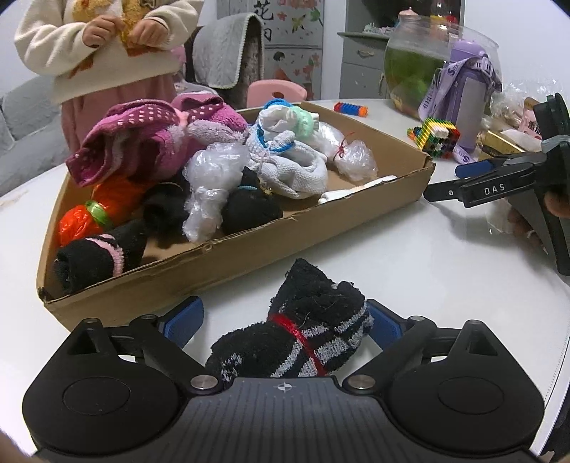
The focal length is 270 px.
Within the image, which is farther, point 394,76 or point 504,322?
point 394,76

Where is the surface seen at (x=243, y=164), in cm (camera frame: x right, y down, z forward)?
(-2.6, -5.4, 17.4)

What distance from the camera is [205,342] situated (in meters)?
0.14

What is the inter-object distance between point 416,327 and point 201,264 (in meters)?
0.11

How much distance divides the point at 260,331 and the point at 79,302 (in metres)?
0.10

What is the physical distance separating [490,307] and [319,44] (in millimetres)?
1581

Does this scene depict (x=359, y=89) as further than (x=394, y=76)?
Yes

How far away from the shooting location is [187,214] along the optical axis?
0.18 metres

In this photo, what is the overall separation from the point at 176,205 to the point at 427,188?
9.17 inches

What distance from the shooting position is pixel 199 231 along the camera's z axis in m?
0.17

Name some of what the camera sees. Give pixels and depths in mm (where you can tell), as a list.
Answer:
- glass bowl [413, 71]
- cardboard box [285, 232]: 159 mm

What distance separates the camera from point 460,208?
0.796 ft

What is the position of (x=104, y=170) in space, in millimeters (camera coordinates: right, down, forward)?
(-117, -48, 141)

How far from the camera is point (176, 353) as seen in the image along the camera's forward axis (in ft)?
0.24

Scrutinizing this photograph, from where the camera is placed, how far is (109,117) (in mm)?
139

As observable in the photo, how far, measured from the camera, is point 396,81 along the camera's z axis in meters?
0.48

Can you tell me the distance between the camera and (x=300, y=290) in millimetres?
122

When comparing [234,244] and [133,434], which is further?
[234,244]
